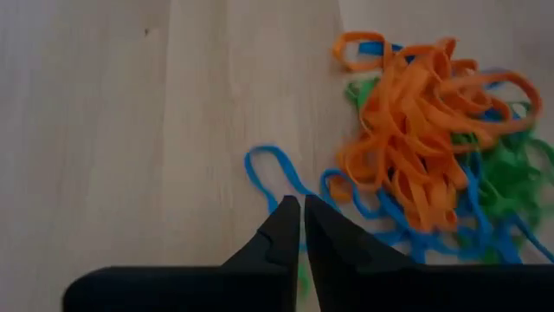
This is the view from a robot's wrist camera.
Given pixel 441,230 and pixel 228,90, return the one farther from the camera. Answer: pixel 228,90
Estimate the distance from the camera to pixel 119,125. [mm] Number only. Answer: 179
Distance of pixel 140,26 from the lens? [mm] Number only. Answer: 203
Work out whether pixel 99,252 or pixel 323,295 is the more distant one. Answer: pixel 99,252
What is the depth value of pixel 433,67? [mm] Number only. Answer: 165
What distance separates pixel 441,230 from pixel 140,26? [mm] Number only. Answer: 239
